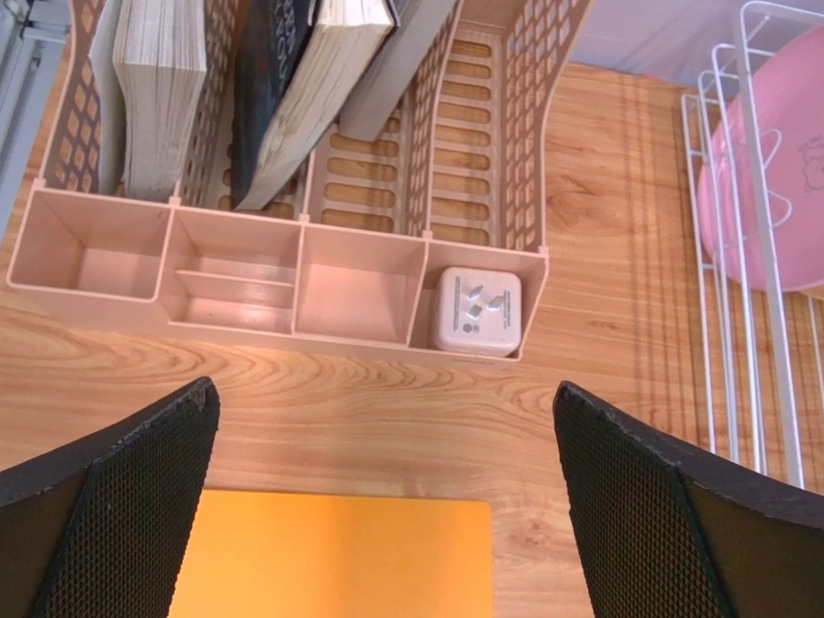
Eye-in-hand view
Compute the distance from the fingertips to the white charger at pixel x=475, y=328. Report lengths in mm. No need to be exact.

The fingertips are 251 millimetres from the white charger at pixel x=475, y=328.

